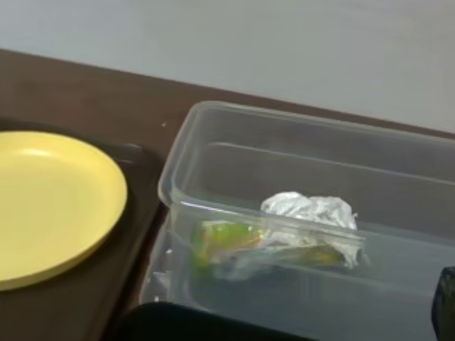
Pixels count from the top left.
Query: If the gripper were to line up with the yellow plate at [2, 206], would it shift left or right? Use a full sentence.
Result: Relative to the gripper, the yellow plate at [2, 206] is on the left.
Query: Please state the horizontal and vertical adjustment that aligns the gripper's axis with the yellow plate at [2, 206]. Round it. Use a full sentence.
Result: The alignment correction needed for the yellow plate at [2, 206] in the tool frame is 16 centimetres to the left and 12 centimetres down.
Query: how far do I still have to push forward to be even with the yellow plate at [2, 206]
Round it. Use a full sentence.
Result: In the gripper's forward direction, the gap from the tips to the yellow plate at [2, 206] measures 23 centimetres.
